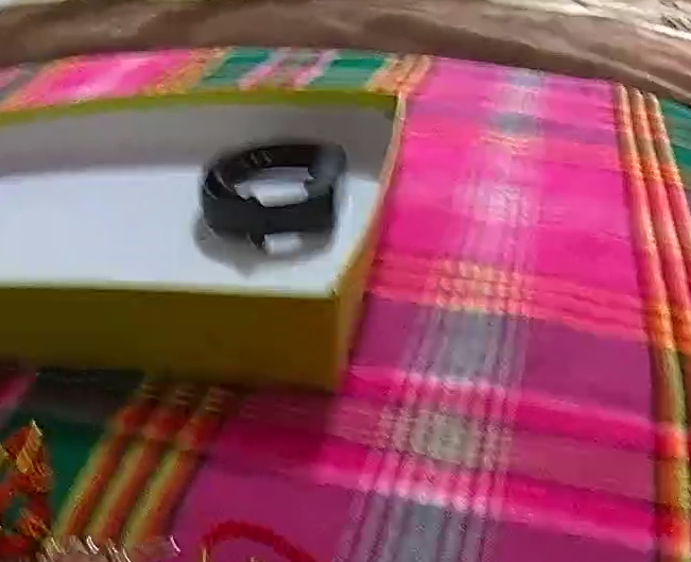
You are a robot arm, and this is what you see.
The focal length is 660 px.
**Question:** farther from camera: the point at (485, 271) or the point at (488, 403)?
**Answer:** the point at (485, 271)

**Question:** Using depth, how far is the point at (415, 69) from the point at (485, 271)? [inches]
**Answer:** 8.9 inches

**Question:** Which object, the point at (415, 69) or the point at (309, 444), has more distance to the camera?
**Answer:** the point at (415, 69)

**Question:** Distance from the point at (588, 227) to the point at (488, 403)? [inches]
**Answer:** 4.3 inches

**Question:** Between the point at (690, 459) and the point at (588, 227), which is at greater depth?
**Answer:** the point at (588, 227)

